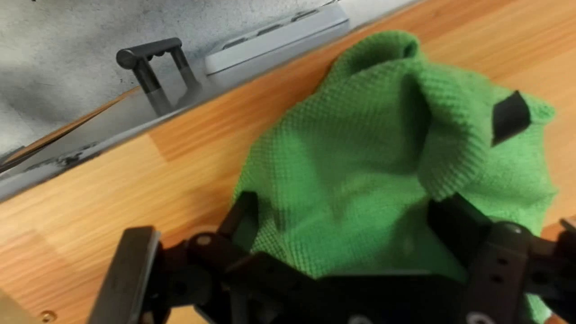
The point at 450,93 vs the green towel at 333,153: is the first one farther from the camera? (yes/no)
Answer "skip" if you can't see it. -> No
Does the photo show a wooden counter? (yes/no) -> Yes
